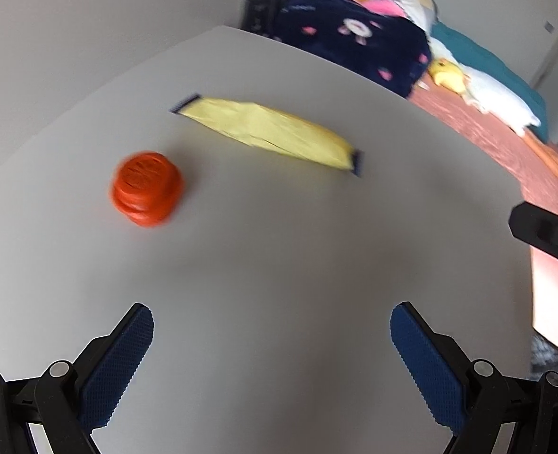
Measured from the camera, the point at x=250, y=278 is 16.4 centimeters away.
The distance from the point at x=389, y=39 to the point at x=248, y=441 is 54.4 centimeters.
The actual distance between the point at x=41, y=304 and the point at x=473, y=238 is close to 33.4 centimeters.
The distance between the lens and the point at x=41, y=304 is 12.4 centimeters.
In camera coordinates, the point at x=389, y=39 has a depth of 39.1 centimeters.
